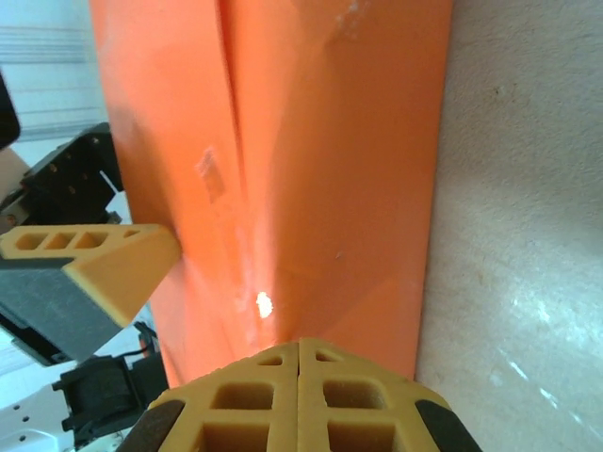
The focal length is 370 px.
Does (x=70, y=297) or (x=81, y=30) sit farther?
(x=81, y=30)

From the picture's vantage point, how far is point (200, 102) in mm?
98

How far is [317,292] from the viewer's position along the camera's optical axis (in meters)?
0.101

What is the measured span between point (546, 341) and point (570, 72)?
74 mm

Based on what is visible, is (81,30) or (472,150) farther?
(81,30)

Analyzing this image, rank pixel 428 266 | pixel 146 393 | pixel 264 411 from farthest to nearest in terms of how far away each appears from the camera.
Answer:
1. pixel 146 393
2. pixel 428 266
3. pixel 264 411

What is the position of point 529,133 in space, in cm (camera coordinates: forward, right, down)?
(9.7, 6.1, -2.4)

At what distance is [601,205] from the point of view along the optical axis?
89 mm

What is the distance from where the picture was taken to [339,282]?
0.105 meters

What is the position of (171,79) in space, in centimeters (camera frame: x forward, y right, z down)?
(11.1, -3.9, -4.3)

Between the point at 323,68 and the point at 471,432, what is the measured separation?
14.1cm

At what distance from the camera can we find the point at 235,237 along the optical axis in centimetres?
10.3

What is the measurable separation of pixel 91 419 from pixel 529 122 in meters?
0.498

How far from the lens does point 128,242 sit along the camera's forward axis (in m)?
0.141

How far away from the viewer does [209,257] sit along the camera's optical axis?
125 millimetres

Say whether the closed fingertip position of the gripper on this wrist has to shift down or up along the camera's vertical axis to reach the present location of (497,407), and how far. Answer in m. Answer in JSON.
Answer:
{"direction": "down", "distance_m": 0.030}

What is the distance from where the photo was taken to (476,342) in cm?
12.8

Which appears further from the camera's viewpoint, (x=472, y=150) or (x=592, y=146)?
(x=472, y=150)

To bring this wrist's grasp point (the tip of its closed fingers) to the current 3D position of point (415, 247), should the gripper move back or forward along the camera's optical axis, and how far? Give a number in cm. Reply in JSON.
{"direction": "forward", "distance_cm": 3.1}

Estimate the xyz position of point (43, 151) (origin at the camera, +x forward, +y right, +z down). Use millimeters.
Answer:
(615, -427, -121)

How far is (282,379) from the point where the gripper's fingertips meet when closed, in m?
0.023

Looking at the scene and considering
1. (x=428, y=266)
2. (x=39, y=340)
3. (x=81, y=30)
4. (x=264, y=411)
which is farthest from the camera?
(x=81, y=30)

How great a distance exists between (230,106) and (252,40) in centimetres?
1.5

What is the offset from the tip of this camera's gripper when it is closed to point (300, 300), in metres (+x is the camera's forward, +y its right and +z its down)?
(0.005, 0.000, -0.013)

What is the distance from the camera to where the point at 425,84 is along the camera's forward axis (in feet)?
0.334

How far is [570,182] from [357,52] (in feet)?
0.206

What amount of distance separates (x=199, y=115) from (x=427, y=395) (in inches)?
3.38
